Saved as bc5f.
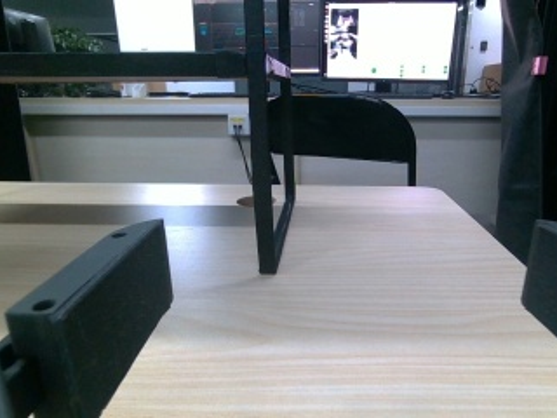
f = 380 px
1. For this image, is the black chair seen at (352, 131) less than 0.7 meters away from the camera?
no
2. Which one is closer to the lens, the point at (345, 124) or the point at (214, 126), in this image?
point at (345, 124)
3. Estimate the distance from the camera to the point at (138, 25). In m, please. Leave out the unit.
3.88
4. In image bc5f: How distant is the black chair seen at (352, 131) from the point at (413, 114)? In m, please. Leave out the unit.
0.60
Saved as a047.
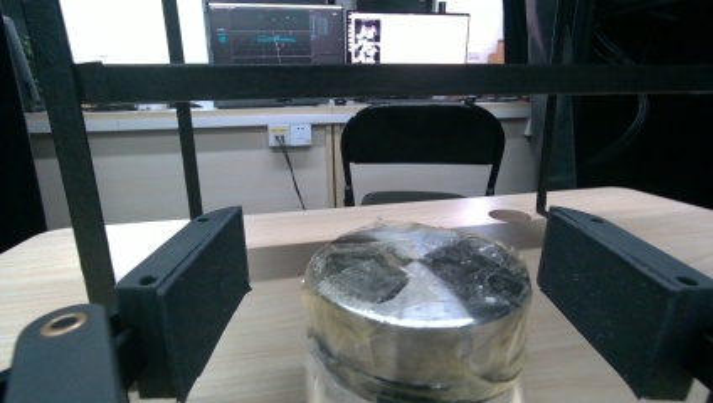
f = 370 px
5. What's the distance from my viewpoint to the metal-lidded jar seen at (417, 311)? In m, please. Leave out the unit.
0.07
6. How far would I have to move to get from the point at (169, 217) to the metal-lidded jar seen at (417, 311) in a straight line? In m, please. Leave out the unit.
1.61
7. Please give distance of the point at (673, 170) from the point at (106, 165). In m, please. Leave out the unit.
1.98
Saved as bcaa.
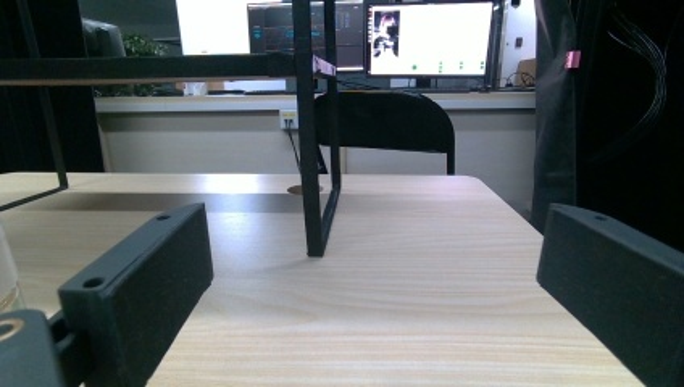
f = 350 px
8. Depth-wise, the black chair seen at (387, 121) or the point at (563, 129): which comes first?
black chair seen at (387, 121)
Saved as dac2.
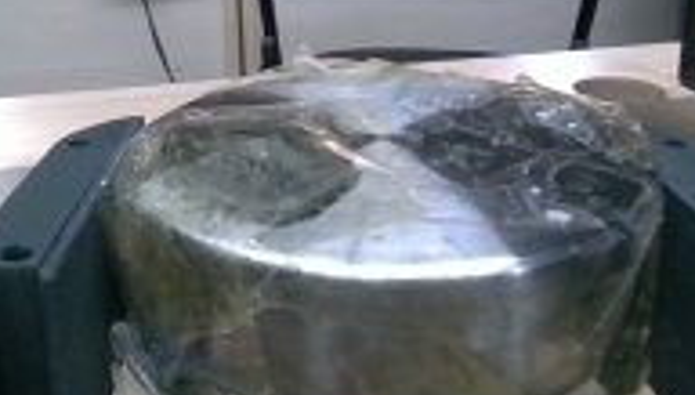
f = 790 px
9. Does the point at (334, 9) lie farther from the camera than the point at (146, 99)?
yes
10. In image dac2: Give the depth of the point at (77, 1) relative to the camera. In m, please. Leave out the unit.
1.43
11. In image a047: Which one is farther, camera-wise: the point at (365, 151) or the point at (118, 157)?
point at (118, 157)
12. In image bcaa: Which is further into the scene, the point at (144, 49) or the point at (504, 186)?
point at (144, 49)
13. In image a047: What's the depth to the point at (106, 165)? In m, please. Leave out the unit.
1.37
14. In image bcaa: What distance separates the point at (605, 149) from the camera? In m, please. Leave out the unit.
1.15
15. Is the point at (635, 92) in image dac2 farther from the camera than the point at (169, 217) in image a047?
no
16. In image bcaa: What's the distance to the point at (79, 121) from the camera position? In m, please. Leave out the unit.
1.30
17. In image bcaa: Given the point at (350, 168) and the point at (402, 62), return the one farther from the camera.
point at (402, 62)
